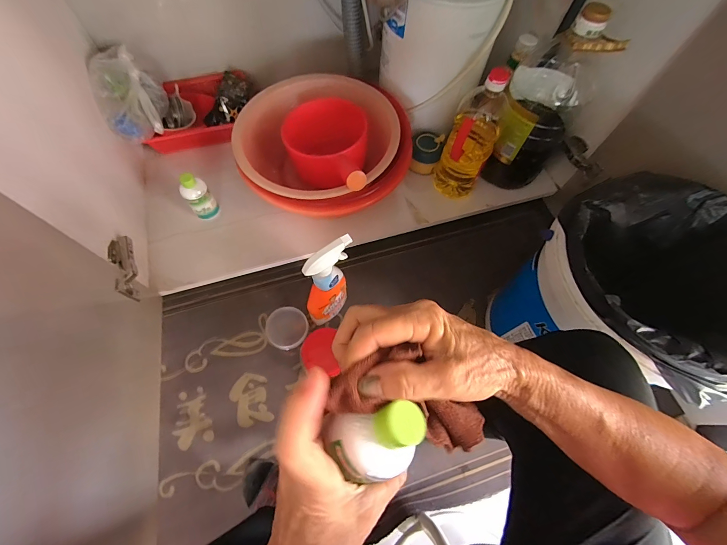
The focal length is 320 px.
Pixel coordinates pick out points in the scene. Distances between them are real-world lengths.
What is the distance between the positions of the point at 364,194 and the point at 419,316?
1.535 feet

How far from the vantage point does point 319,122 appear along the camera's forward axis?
26.30 inches

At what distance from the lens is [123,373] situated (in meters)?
0.491

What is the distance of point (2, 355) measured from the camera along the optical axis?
0.325 metres

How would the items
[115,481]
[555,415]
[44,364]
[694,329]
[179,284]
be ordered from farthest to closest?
[179,284] > [694,329] > [115,481] > [44,364] > [555,415]

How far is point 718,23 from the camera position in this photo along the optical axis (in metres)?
0.530

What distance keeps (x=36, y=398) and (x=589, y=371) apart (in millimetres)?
589

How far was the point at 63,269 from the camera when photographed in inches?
16.72

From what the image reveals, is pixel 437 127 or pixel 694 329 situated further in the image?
pixel 437 127

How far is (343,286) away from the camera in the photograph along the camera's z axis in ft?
2.117

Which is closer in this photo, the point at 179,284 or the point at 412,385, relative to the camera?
the point at 412,385

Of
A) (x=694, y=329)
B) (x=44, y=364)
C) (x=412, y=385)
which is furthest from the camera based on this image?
(x=694, y=329)

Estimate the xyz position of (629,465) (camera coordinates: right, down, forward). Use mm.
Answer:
(183, 133, 220)

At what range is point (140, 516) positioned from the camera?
458 millimetres

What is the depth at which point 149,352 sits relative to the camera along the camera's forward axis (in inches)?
22.74

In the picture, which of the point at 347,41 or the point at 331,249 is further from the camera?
the point at 347,41

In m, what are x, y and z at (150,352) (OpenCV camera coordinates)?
(-0.387, 0.145, 0.581)

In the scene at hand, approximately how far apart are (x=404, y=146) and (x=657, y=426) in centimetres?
57.4

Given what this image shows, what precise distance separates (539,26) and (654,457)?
2.735 feet

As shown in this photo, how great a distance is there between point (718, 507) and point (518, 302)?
15.73 inches

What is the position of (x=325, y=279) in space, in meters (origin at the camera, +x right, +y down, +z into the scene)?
(-0.065, 0.012, 0.551)

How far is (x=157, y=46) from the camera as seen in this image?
0.798 metres

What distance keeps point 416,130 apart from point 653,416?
69.9 centimetres
